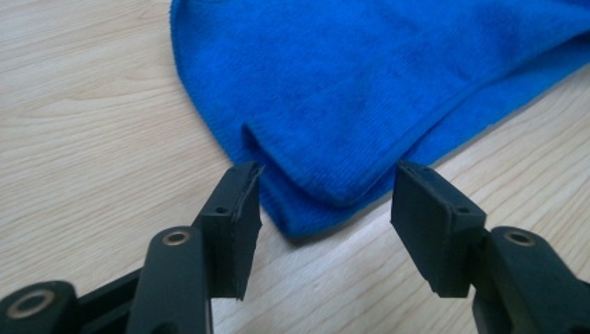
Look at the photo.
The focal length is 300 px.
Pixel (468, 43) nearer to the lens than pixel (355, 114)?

nope

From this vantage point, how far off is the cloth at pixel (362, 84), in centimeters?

about 16.3 cm

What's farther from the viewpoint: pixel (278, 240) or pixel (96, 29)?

pixel (96, 29)

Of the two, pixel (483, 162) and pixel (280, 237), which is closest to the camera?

pixel (280, 237)

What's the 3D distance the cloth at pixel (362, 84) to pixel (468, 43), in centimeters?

about 8.1 cm

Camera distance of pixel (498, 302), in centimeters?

about 6.1 cm

